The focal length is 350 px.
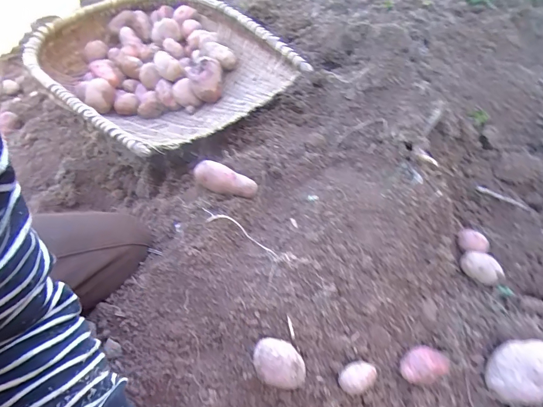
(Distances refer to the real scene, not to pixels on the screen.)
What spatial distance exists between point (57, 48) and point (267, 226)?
2.521 ft

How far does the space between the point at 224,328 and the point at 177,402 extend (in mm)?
93

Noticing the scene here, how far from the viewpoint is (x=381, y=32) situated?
68.1cm

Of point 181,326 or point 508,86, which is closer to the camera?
point 181,326

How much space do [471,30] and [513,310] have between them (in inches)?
26.48

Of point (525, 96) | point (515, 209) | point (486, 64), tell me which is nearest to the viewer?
point (515, 209)

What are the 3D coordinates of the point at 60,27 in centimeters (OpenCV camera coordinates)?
(-52.3, -43.6, 87.6)

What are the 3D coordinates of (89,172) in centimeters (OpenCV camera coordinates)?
(-37.7, -6.4, 73.2)

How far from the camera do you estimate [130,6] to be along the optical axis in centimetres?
92.4

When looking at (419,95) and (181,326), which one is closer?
(181,326)

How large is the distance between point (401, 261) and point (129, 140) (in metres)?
0.433

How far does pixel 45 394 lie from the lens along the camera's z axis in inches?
10.65

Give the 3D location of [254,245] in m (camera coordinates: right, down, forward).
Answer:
(-0.024, 0.059, 0.497)

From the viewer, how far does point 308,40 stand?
0.906m

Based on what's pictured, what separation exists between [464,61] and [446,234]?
17.95 inches

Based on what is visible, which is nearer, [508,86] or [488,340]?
[488,340]

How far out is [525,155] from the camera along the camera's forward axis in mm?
623

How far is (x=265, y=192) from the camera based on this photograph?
0.560 m

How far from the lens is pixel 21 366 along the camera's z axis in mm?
273

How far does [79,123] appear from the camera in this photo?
0.818 metres

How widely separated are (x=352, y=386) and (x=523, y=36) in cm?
94.3

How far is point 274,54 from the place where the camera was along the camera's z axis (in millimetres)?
714

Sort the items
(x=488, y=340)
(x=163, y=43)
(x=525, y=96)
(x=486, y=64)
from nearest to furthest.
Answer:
(x=488, y=340) < (x=525, y=96) < (x=486, y=64) < (x=163, y=43)
